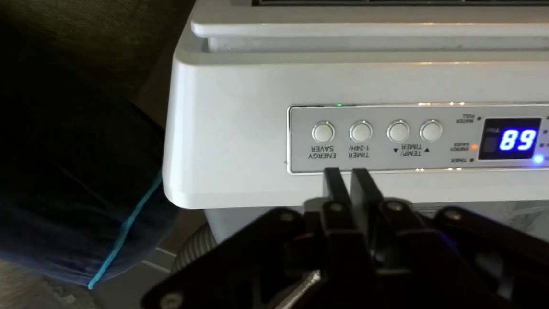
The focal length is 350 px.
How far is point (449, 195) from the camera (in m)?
0.259
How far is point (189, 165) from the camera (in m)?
0.241
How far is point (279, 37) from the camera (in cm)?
22.9
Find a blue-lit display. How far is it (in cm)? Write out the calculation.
Location: (509, 138)
Edge pixels: (482, 138), (537, 138)
Size in pixels = 537 - 482 = 55 px
Physical size ≈ 4.0 cm
Distance from the camera = focal length × physical size / size in pixels = 350 × 4.0 / 55 = 25.5 cm
